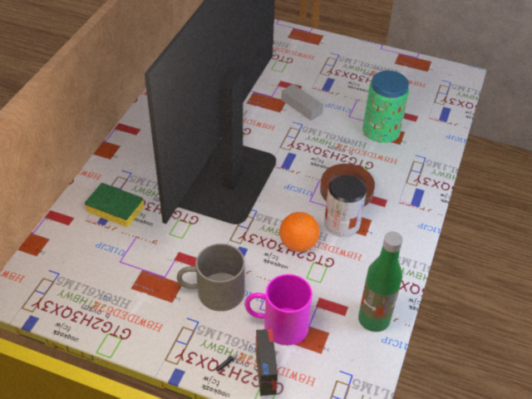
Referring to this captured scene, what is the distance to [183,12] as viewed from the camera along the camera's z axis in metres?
1.868

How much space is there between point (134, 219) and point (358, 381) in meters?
0.560

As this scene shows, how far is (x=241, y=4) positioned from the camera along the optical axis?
1.342 m

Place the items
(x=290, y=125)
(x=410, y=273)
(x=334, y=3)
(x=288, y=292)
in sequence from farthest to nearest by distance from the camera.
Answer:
(x=334, y=3) → (x=290, y=125) → (x=410, y=273) → (x=288, y=292)

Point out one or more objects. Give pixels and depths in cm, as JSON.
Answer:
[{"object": "sponge", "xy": [114, 204], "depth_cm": 148.2}, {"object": "can", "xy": [344, 205], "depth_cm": 140.6}]

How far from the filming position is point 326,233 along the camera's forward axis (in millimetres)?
1482

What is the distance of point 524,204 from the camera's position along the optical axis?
2.494 m

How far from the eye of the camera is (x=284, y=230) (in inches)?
55.54

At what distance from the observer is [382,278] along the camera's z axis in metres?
1.220

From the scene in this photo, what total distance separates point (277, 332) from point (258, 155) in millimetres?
475

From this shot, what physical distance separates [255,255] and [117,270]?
269mm

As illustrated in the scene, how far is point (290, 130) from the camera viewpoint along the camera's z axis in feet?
5.544

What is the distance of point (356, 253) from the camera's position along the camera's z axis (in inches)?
57.11

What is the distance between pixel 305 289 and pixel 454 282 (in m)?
1.113

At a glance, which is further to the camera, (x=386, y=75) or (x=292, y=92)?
(x=292, y=92)

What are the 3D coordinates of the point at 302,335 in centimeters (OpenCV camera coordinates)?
(6.4, 24.2, 129.8)

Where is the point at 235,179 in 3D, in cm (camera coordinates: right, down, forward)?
(-6.4, -4.1, 154.1)
